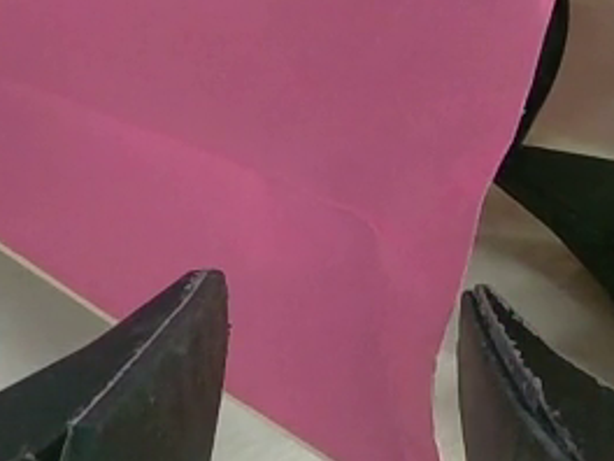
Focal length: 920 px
**Tell me the distance from the viewpoint to the paper bag at (166, 89). In inches, please. Use a full sentence.**
The depth at the paper bag at (166, 89) is 7.6 inches.

**Measure the spot at (315, 157) to the paper bag at (166, 89), straight line. In inches, please. Use a full sentence.**
A straight line from the spot at (315, 157) to the paper bag at (166, 89) would be 1.7 inches long.

**From this vantage point, how far off is the spot at (166, 112) in inches? Use a full sentence.**
The depth of the spot at (166, 112) is 7.7 inches.

**Distance of the spot at (419, 285) relative to the spot at (563, 452) in inches? Use a full sentence.**
The real-world distance between the spot at (563, 452) and the spot at (419, 285) is approximately 3.1 inches.

**Which of the spot at (315, 157) and the spot at (140, 457) is at the greater distance from the camera? Use a full sentence.**
In terms of distance to the camera, between the spot at (315, 157) and the spot at (140, 457) the larger belongs to the spot at (315, 157).

**Depth reading at the spot at (419, 285) in inches? Use a full sentence.**
From the lens, the spot at (419, 285) is about 6.2 inches away.

**how far away is the spot at (603, 245) from the camera in this shot
In inches, please. Use a full sentence.**
The spot at (603, 245) sits 9.9 inches from the camera.

**How far back from the spot at (563, 452) is the spot at (138, 376) along the optical axis in inches? Use a full sentence.**
The spot at (138, 376) sits deeper in the scene than the spot at (563, 452), by 0.9 inches.

